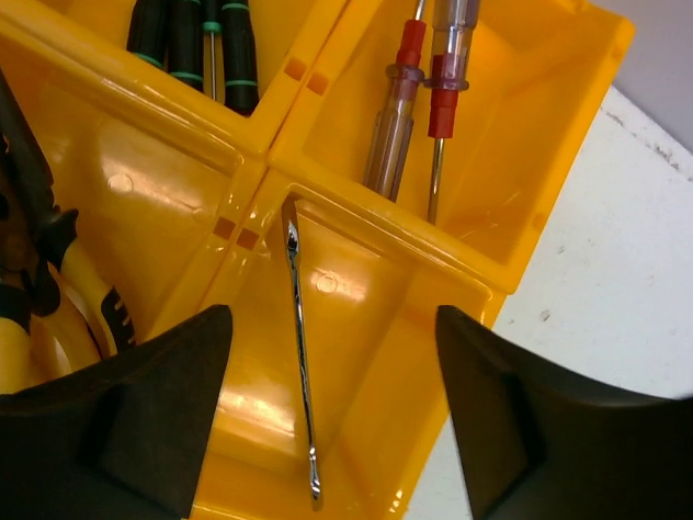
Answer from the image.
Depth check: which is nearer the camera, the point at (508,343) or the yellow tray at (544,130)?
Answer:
The point at (508,343)
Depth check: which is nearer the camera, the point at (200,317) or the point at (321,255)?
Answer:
The point at (200,317)
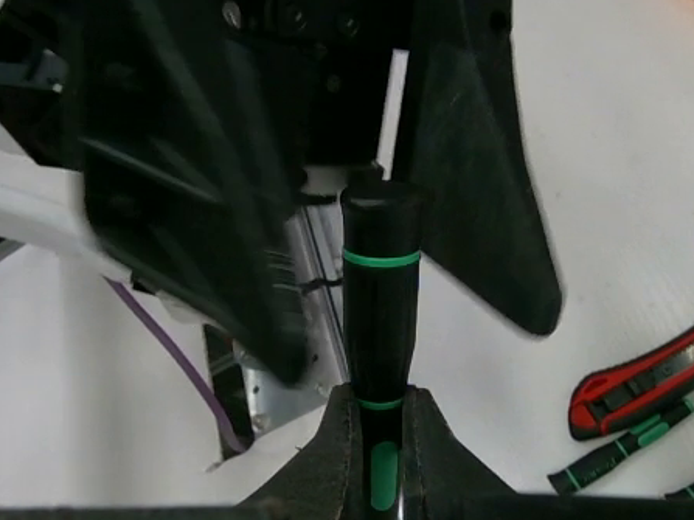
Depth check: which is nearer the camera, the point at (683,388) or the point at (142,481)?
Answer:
The point at (683,388)
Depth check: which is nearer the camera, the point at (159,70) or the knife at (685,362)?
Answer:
The point at (159,70)
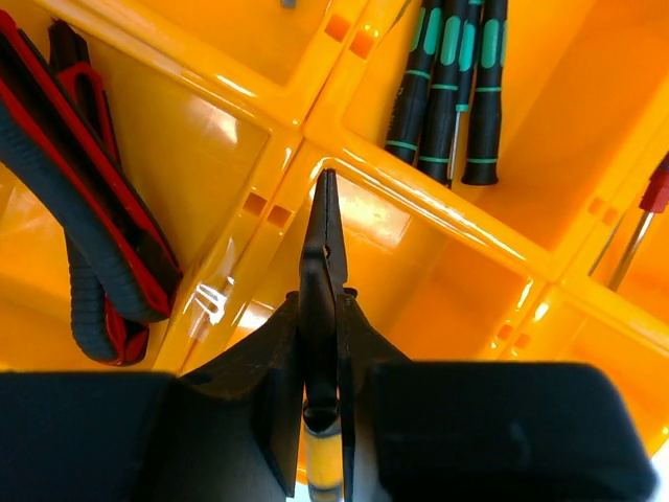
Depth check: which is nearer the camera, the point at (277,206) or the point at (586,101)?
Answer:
The point at (277,206)
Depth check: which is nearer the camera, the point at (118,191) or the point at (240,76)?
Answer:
The point at (240,76)
